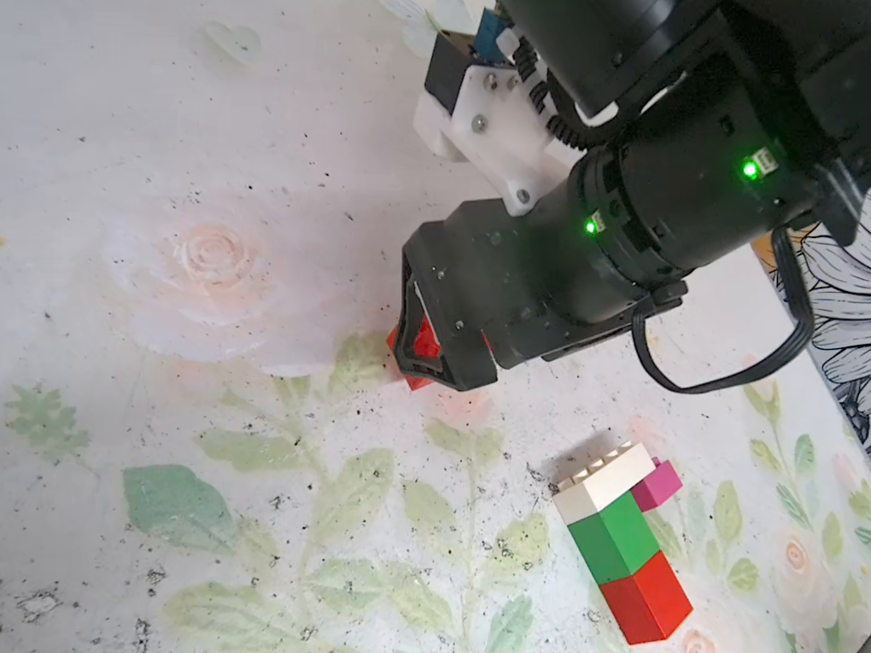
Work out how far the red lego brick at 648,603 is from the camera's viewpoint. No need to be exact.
33 centimetres.
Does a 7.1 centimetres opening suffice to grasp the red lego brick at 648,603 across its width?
Yes.
